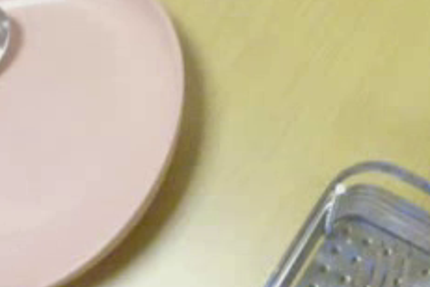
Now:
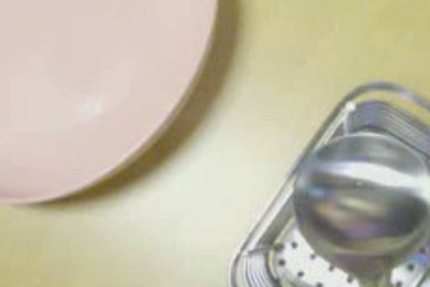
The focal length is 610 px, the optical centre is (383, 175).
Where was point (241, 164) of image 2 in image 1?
[216, 261]
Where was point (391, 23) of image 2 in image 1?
[362, 105]
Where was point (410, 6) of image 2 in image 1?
[379, 88]
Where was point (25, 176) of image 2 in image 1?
out of view
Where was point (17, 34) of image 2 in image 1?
out of view
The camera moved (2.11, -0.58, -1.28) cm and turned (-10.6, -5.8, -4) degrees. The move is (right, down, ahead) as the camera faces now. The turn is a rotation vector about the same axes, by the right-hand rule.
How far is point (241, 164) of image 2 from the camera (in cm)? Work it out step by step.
Same point in image 1: (216, 261)
Lens distortion: too large to triangulate
Depth: about 31.1 cm
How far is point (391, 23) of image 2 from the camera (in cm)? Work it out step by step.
Same point in image 1: (362, 105)
Lens distortion: too large to triangulate
Depth: about 32.1 cm
